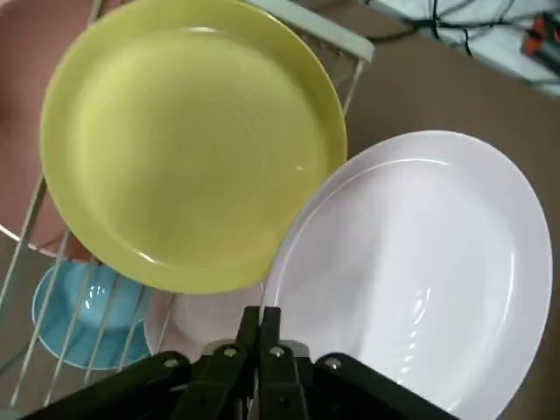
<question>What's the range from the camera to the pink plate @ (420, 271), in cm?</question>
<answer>Depth: 19.1 cm.</answer>
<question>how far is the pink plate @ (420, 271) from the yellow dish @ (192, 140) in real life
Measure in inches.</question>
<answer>My estimate is 6.4 in.</answer>
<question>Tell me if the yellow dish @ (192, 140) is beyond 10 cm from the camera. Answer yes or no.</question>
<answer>yes</answer>
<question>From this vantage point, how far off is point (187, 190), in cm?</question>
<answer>22.3 cm, roughly.</answer>
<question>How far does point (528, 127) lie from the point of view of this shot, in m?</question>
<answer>Roughly 0.495 m.</answer>
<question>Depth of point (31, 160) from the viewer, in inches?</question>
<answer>Point (31, 160) sits about 11.4 in away.</answer>
